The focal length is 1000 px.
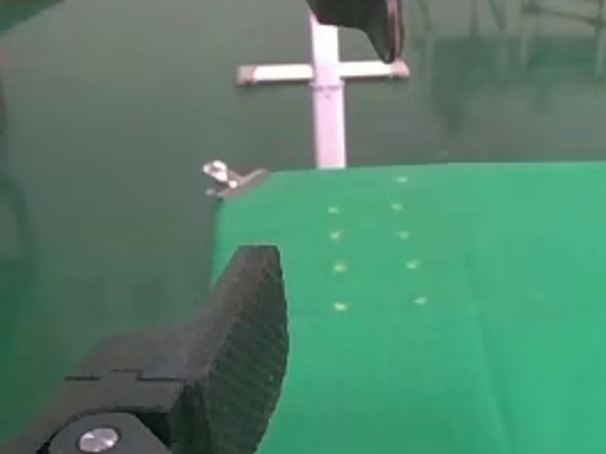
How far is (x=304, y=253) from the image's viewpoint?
121.3 cm

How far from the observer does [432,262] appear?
1156 mm

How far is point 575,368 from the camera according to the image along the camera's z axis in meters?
0.960

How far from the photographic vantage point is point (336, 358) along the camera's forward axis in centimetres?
103.8

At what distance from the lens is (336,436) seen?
3.092 ft

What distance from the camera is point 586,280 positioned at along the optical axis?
3.527 ft
